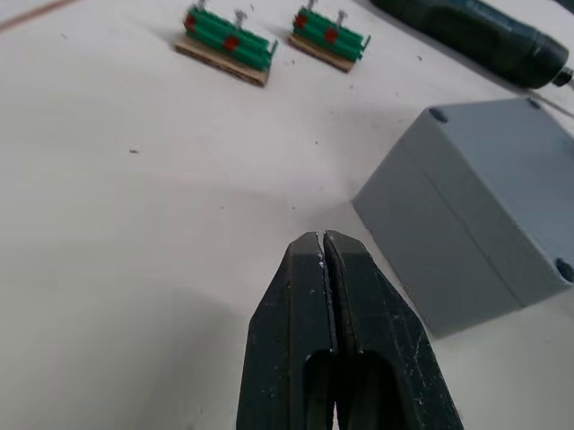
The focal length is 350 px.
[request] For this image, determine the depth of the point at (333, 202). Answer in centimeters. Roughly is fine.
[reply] That's 17 centimeters.
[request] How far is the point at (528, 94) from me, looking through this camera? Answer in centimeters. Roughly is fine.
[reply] About 30 centimeters from the camera.
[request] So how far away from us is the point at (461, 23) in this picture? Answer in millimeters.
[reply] About 282 millimeters from the camera.
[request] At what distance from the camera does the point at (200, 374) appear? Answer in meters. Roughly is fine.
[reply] 0.11 meters or so.
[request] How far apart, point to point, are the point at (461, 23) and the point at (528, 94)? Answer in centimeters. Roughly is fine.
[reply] Around 9 centimeters, point to point.
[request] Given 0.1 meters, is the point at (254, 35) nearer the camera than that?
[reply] No.
